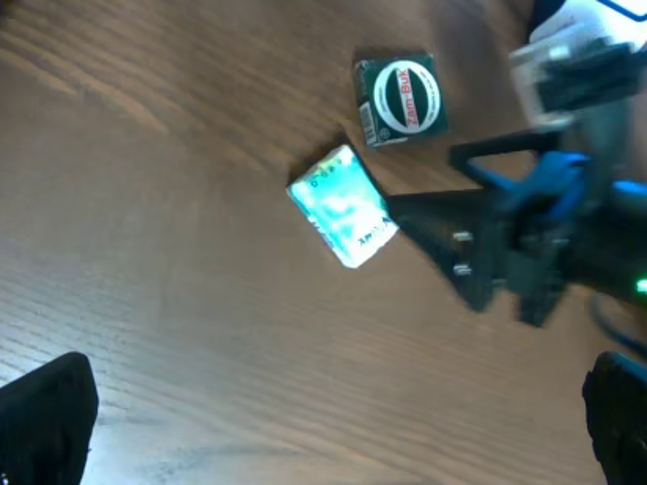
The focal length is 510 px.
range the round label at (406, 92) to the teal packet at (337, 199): 10.4 cm
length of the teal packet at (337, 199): 7.6 cm
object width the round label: 5.5 cm
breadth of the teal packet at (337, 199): 5.1 cm
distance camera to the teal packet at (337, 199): 35.9 cm
